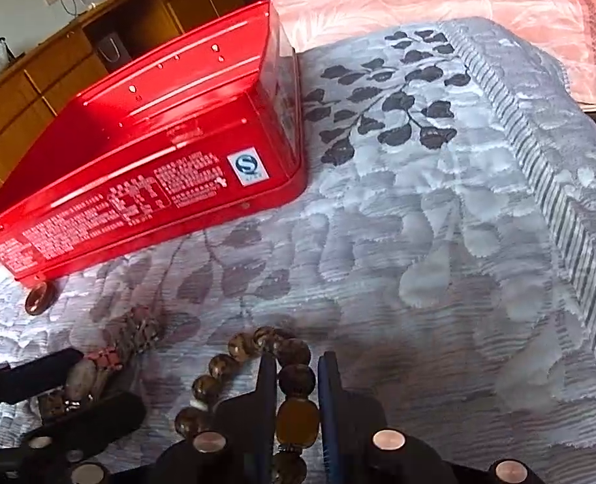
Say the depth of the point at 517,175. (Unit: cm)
17.5 centimeters
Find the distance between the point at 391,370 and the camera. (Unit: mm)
137 millimeters
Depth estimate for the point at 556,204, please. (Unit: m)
0.155 meters
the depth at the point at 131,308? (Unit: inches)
8.2 inches
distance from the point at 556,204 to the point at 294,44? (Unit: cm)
67.7 centimeters
